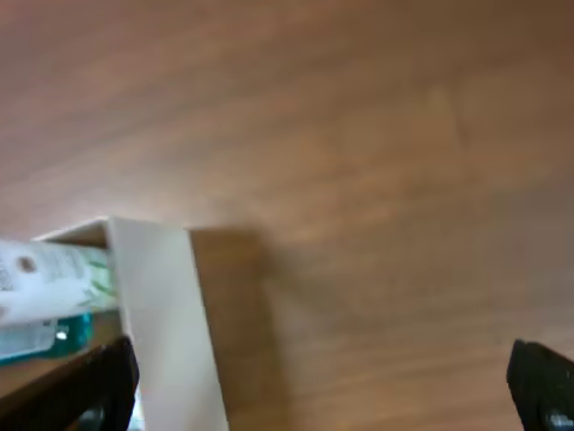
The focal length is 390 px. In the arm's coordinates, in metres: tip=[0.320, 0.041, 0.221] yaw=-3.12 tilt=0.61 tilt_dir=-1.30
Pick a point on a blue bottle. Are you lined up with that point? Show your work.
Blue bottle: pixel (50, 339)
Spot straight below the gripper: (381, 301)
Gap right in the image ≈ -0.275 m
Gap up in the image ≈ -0.033 m
Image right, in the arm's axes = (cos(yaw), sin(yaw)) = (cos(-3.12), sin(-3.12)) = (-1.000, -0.022)
Image up, in the arm's axes = (-sin(yaw), cos(yaw)) = (0.022, -1.000)
Move = gap right × image right + gap up × image up = -0.275 × (-1.000, -0.022) + (-0.033) × (0.022, -1.000) = (0.274, 0.039) m
Target = tip + move = (0.320, 0.041) + (0.274, 0.039) = (0.594, 0.080) m
Distance to move = √(0.274² + 0.039²) = 0.277 m
Lined up (within 0.02 m)? 0.277 ≥ 0.02, so no
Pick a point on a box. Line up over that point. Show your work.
Box: pixel (162, 319)
Spot straight below the gripper: (381, 301)
Gap right in the image ≈ -0.157 m
Gap up in the image ≈ -0.012 m
Image right, in the arm's axes = (cos(yaw), sin(yaw)) = (cos(-3.12), sin(-3.12)) = (-1.000, -0.022)
Image up, in the arm's axes = (-sin(yaw), cos(yaw)) = (0.022, -1.000)
Move = gap right × image right + gap up × image up = -0.157 × (-1.000, -0.022) + (-0.012) × (0.022, -1.000) = (0.157, 0.015) m
Target = tip + move = (0.320, 0.041) + (0.157, 0.015) = (0.477, 0.056) m
Distance to move = √(0.157² + 0.015²) = 0.158 m
Lined up to begin with (within 0.02 m)? 0.158 ≥ 0.02, so no
